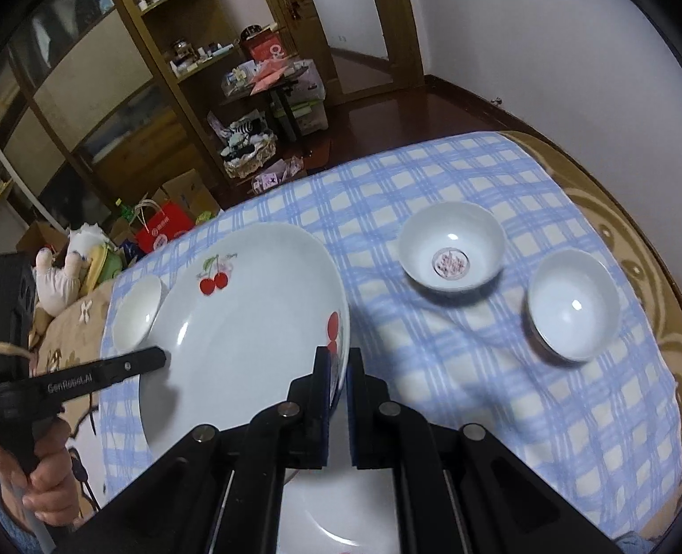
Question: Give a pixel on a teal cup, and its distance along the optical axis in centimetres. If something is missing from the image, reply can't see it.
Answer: can't see it

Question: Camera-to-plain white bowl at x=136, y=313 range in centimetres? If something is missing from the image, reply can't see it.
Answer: 36.9 centimeters

